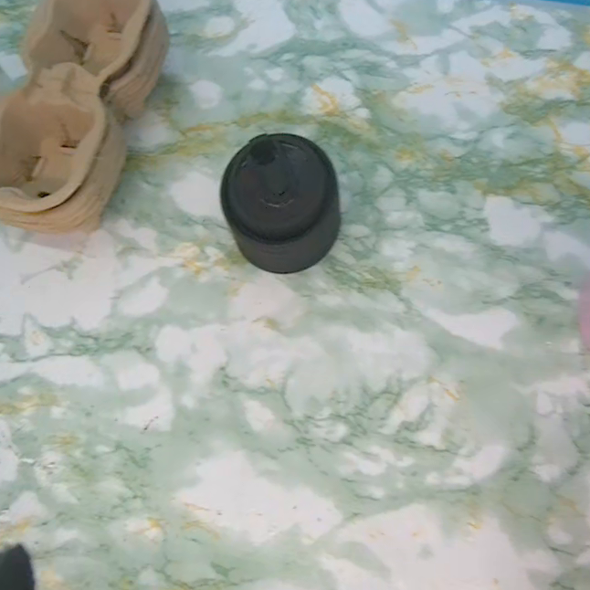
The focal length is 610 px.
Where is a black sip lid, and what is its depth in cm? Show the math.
Pixel: (278, 183)
Endpoints: (222, 207), (338, 199)
Apparent size = √((338 - 222)² + (207 - 199)²) = 116 px
Actual size ≈ 8.5 cm
Depth = focal length · actual size / apparent size = 610 · 8.5 / 116 = 44.7 cm
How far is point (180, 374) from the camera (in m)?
0.457
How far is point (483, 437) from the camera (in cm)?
42.4
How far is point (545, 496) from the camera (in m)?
0.406
